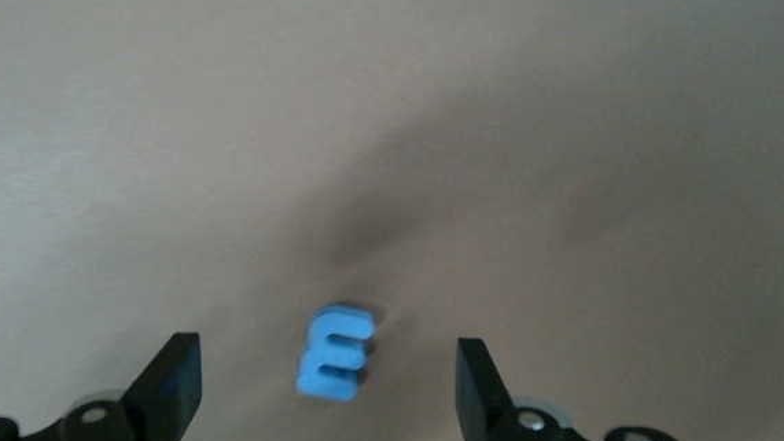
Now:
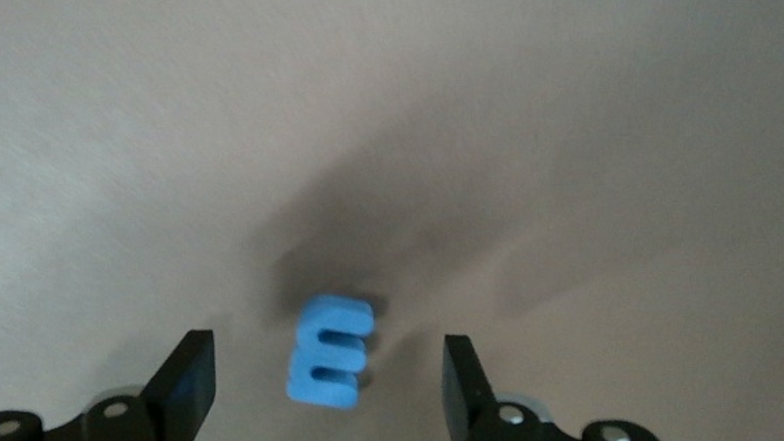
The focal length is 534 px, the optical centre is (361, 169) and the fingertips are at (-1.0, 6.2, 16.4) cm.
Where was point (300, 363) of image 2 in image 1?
[303, 361]
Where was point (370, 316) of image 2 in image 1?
[369, 322]
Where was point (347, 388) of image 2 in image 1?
[351, 384]
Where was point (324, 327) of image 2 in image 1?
[329, 330]
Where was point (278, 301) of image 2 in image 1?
[279, 305]
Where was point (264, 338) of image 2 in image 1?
[265, 337]
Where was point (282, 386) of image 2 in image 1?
[284, 381]
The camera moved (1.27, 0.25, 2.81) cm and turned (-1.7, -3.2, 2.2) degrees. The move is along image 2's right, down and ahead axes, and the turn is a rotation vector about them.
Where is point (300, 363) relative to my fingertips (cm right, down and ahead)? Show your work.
In image 1: (303, 361)
Lens distortion: small
Corrected for the turn = (303, 361) rotated by (1.7, 3.2, -2.2) degrees = (340, 344)
Parallax in x = 340 - 300 = 40 px
Pixels from centre = 340 - 361 = -21 px
Depth = (focal length × move right - pixels from centre × move ahead) / parallax = (534 × 1.27 - (-21) × 2.81) / 40 = (678.18 - (-59.01)) / 40 = 737.19 / 40 = 18.4 cm
Right of the camera = (x - centre x) × depth / focal length = (300 - 361) × 18.4 / 534 = -2.1 cm
Down from the camera = (y - centre y) × depth / focal length = (363 - 169) × 18.4 / 534 = 6.7 cm
From the fingertips = (right, down, depth) - fingertips = (-2.1, 6.7, 18.4) - (-1.0, 6.2, 16.4) = (-1.1, 0.5, 2.0) cm
Between the fingers? no
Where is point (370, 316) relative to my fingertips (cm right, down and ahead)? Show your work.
In image 1: (369, 322)
Lens distortion: small
Corrected for the turn = (369, 322) rotated by (1.7, 3.2, -2.2) degrees = (404, 304)
Parallax in x = 404 - 370 = 34 px
Pixels from centre = 404 - 361 = 43 px
Depth = (focal length × move right - pixels from centre × move ahead) / parallax = (534 × 1.27 - 43 × 2.81) / 34 = (678.18 - 120.83) / 34 = 557.35 / 34 = 16.4 cm
Right of the camera = (x - centre x) × depth / focal length = (370 - 361) × 16.4 / 534 = 0.3 cm
Down from the camera = (y - centre y) × depth / focal length = (316 - 169) × 16.4 / 534 = 4.5 cm
From the fingertips = (right, down, depth) - fingertips = (0.3, 4.5, 16.4) - (-1.0, 6.2, 16.4) = (1.3, -1.7, 0.0) cm
Between the fingers? maybe
